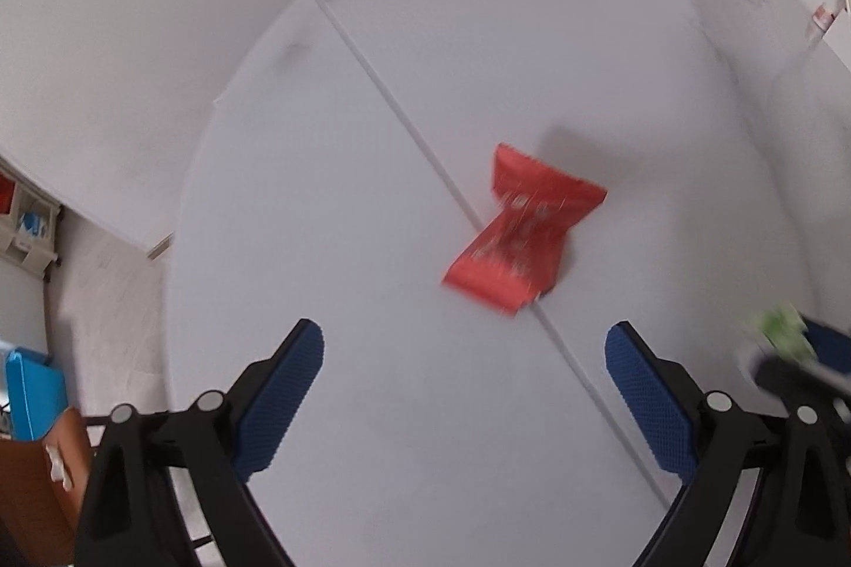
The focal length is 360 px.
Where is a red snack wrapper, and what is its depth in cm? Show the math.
Location: (523, 230)
Edges: (491, 307), (553, 167)
Span in the image = sqrt((553 - 491)**2 + (307 - 167)**2) = 153 px
Actual span ~ 6.3 cm
Distance = focal length * actual span / span in the image = 360 * 6.3 / 153 = 14.8 cm
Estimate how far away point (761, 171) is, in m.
0.176
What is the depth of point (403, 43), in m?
0.210
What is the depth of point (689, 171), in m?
0.174
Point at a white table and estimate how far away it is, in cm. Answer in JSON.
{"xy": [362, 436], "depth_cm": 12.8}
